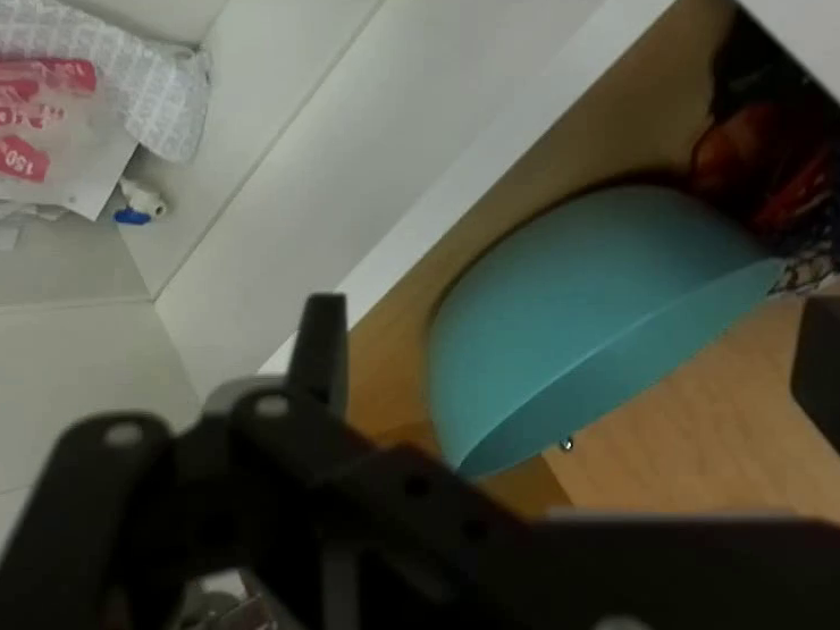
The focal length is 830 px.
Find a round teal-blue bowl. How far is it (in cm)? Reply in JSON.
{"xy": [624, 277], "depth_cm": 30.3}
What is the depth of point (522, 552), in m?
0.080
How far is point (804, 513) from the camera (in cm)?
49.5
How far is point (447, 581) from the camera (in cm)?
7.9
